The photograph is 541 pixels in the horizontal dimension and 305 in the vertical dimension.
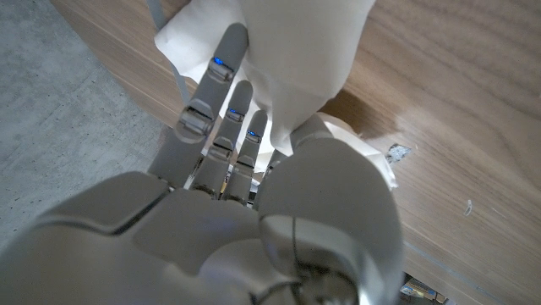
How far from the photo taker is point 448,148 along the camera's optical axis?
0.489 feet

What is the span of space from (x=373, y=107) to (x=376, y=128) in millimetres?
25

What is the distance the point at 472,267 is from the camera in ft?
1.078

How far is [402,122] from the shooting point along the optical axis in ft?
0.490

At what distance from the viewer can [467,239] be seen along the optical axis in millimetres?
254

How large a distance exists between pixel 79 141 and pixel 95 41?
0.266m

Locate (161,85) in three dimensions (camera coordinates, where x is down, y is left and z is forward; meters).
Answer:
(-0.116, 0.183, 0.326)

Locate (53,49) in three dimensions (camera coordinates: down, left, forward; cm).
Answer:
(-16.8, 36.0, 31.7)

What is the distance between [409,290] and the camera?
200.2 cm

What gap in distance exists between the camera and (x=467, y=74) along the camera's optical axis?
10.1cm

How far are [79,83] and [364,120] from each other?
1.745 ft

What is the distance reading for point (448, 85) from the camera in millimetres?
110

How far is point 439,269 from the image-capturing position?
0.439 meters

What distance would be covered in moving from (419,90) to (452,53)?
2.7 cm

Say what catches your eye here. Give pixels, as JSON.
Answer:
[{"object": "cloth", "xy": [295, 51]}]

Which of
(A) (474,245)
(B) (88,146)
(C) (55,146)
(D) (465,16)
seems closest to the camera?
(D) (465,16)

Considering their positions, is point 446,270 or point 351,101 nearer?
point 351,101

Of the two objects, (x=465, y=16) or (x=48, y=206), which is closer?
(x=465, y=16)
